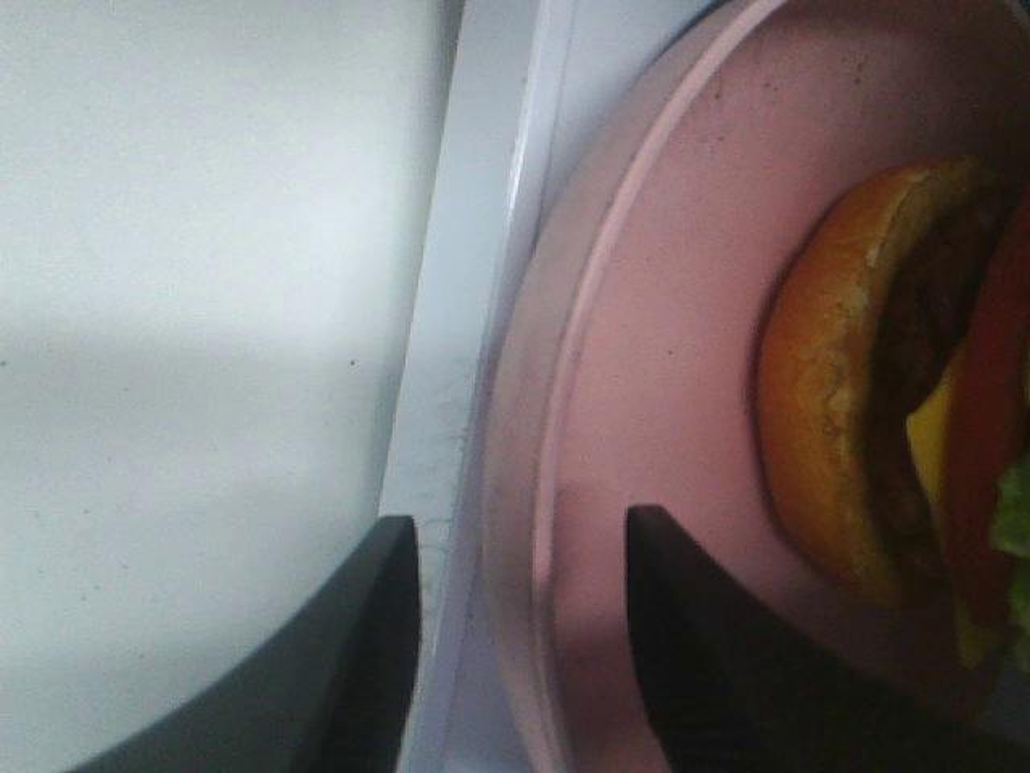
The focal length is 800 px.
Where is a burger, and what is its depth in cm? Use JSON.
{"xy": [892, 390], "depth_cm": 16.8}
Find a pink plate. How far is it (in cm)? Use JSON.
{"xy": [781, 100], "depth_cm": 17.1}
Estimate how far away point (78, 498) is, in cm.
15.9
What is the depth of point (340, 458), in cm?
19.0
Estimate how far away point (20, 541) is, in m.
0.154
